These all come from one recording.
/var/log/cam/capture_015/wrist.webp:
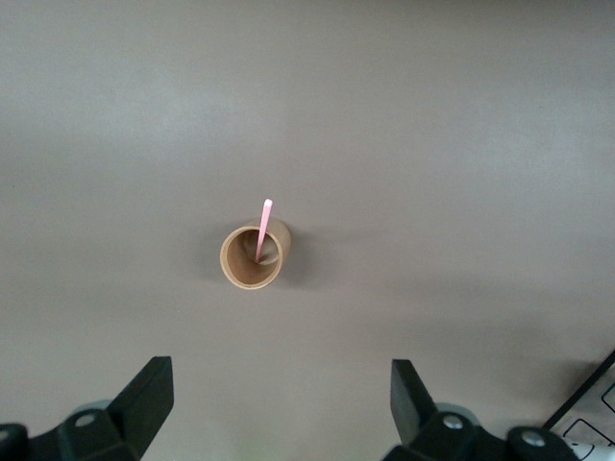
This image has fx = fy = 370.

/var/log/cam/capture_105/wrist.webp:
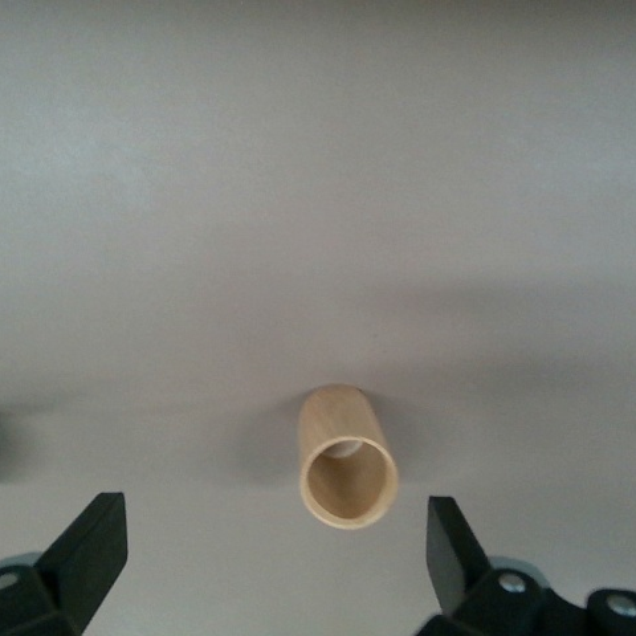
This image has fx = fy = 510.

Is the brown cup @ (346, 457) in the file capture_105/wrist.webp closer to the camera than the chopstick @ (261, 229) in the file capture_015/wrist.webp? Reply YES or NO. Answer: NO
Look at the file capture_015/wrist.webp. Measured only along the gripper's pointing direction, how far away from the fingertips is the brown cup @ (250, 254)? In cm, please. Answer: ~41.2 centimetres
